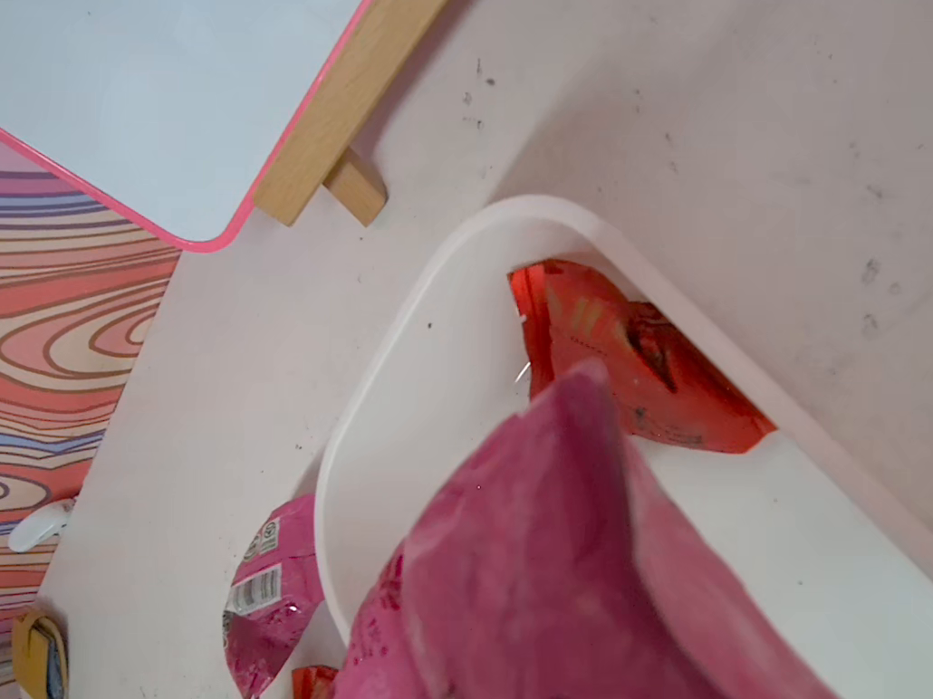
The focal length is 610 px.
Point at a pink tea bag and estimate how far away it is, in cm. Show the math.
Position in the image: (276, 581)
Opposite edges: (234, 573), (311, 616)
Size in the image = √((311 - 234)² + (616 - 573)²) = 88 px
Physical size ≈ 4.2 cm
Depth = focal length · physical size / size in the image = 610 · 4.2 / 88 = 29.1 cm
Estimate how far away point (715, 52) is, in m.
0.217
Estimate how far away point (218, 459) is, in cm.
42.4
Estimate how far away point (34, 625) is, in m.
0.606
